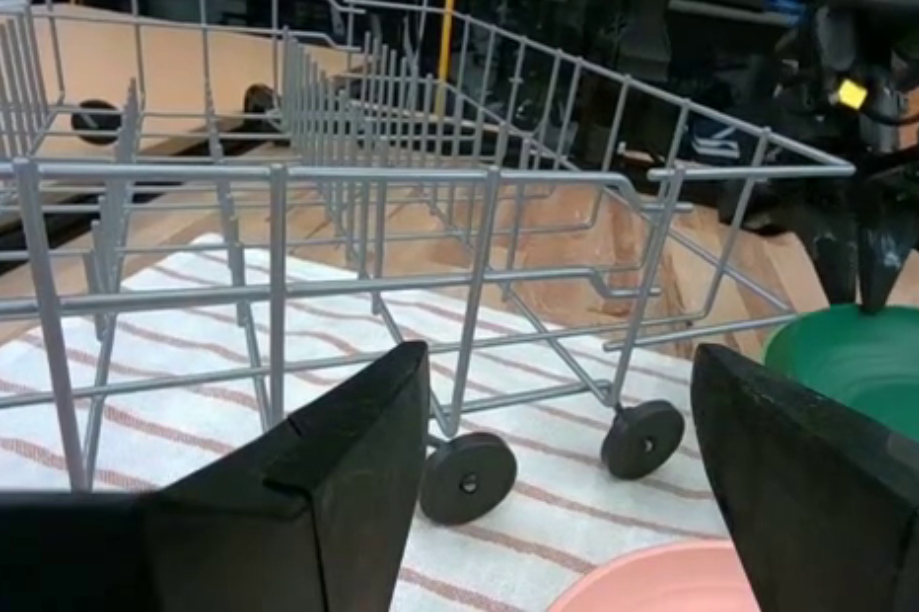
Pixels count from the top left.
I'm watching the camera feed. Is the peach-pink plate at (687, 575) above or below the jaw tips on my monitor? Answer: below
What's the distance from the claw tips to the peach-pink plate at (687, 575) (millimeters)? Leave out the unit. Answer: 149
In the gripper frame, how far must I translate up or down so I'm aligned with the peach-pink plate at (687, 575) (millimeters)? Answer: 118 down
